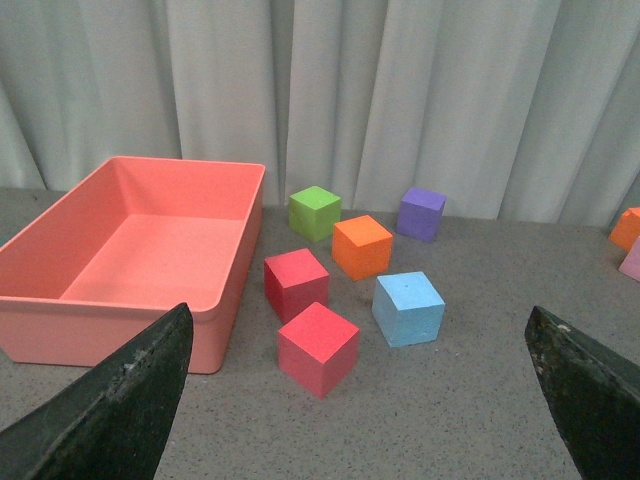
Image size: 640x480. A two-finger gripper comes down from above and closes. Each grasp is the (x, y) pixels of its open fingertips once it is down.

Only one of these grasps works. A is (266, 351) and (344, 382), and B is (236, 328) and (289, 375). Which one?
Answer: A

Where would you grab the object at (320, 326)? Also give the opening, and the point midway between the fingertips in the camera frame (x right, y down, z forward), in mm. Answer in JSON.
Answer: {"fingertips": [[270, 344], [347, 380]], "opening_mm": 89, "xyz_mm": [-12, 117, 402]}

